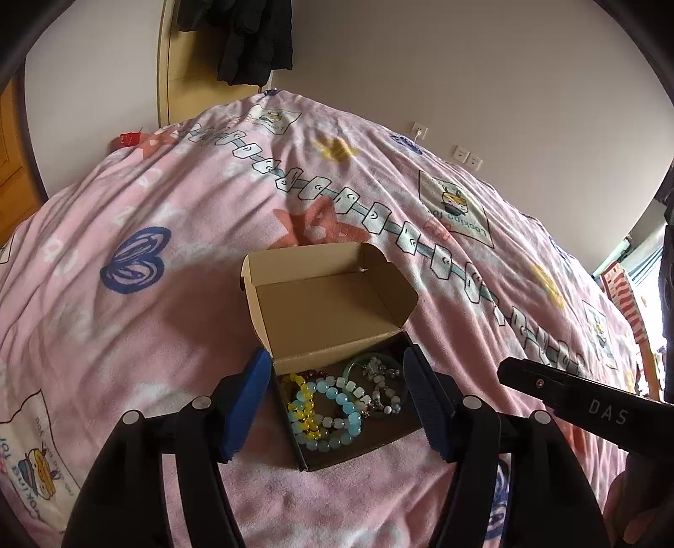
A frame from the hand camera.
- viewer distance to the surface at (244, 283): 9.4 inches
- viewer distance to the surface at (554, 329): 13.7 inches
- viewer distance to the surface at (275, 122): 23.8 inches
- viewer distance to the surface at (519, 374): 4.7 inches
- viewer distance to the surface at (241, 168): 16.3 inches
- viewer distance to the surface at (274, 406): 8.8 inches
